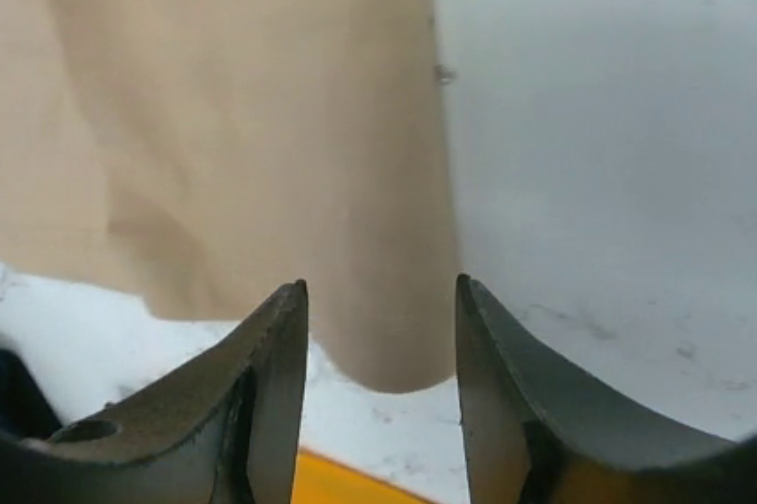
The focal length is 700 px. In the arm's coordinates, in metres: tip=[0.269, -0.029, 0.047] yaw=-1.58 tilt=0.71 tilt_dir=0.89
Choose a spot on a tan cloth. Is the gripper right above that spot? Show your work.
Tan cloth: pixel (122, 36)
Where the gripper would land: (460, 229)
Gap right in the image ~ -0.117 m
Gap up in the image ~ 0.036 m
Image right, in the arm's axes = (cos(yaw), sin(yaw)) = (cos(-1.58), sin(-1.58)) = (-0.009, -1.000)
Image up, in the arm's axes = (-sin(yaw), cos(yaw)) = (1.000, -0.009)
Move = gap right * image right + gap up * image up = -0.117 * (-0.009, -1.000) + 0.036 * (1.000, -0.009) = (0.037, 0.117) m
Goal = tip + move = (0.269, -0.029) + (0.037, 0.117) = (0.306, 0.088) m
Length of the move = sqrt(0.037**2 + 0.117**2) = 0.123 m
Lined up (within 0.02 m)? 0.123 >= 0.02, so no
